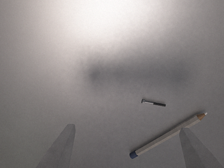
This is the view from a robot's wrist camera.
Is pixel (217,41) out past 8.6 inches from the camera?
No
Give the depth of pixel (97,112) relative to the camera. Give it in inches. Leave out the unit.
8.3
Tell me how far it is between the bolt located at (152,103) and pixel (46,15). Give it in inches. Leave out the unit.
5.3
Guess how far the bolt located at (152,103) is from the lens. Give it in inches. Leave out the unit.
7.6
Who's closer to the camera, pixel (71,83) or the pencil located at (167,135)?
pixel (71,83)
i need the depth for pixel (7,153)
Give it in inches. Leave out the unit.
10.6
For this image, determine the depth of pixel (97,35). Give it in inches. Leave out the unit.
6.1
